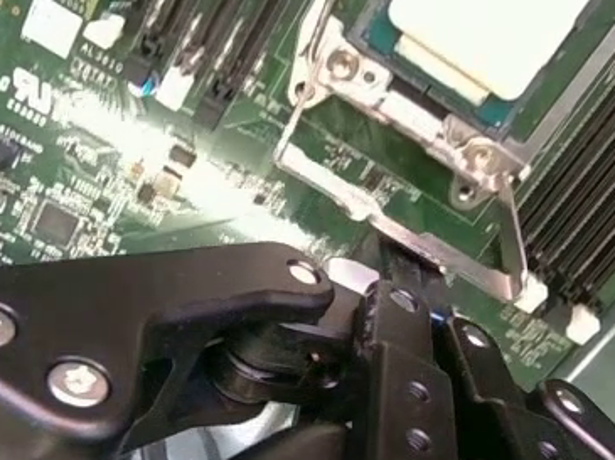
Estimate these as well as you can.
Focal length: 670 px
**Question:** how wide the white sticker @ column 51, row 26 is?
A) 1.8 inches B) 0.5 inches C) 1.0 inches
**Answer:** B

